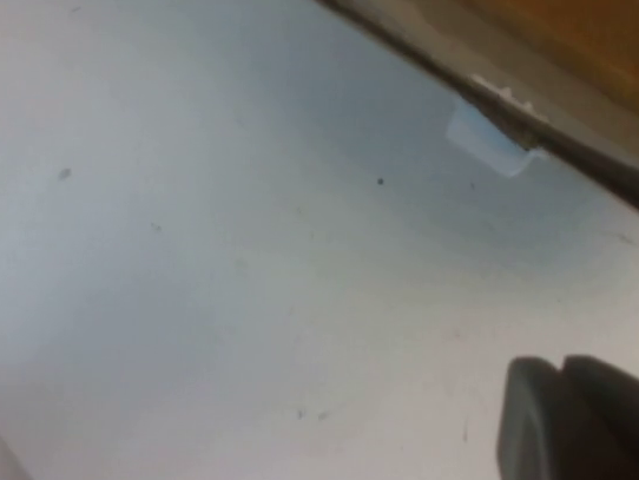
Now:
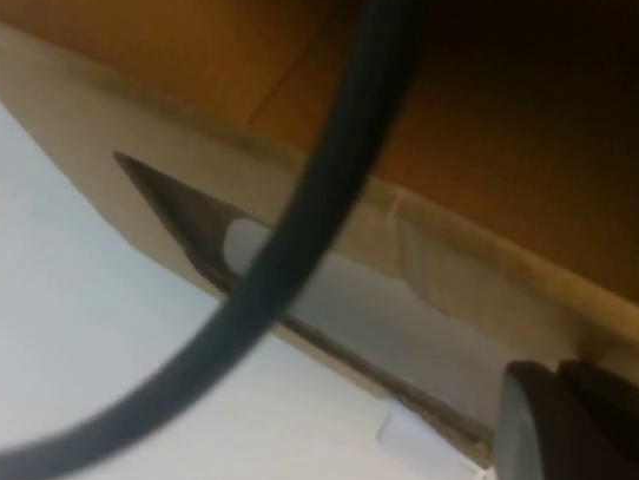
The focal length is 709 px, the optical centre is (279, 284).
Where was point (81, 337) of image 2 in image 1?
out of view
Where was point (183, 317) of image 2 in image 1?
out of view
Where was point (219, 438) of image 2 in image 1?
out of view
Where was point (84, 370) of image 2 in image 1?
out of view
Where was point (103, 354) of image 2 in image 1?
out of view
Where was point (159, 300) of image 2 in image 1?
out of view
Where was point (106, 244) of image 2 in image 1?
out of view
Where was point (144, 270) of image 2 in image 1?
out of view
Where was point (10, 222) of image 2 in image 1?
out of view
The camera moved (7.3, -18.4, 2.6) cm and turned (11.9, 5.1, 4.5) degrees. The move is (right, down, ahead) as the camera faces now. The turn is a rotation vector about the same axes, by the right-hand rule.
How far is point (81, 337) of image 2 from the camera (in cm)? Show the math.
In image 1: out of view, so can't triangulate
Depth ~ 47.2 cm
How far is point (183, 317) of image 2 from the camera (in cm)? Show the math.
In image 1: out of view, so can't triangulate
Depth ~ 46.0 cm
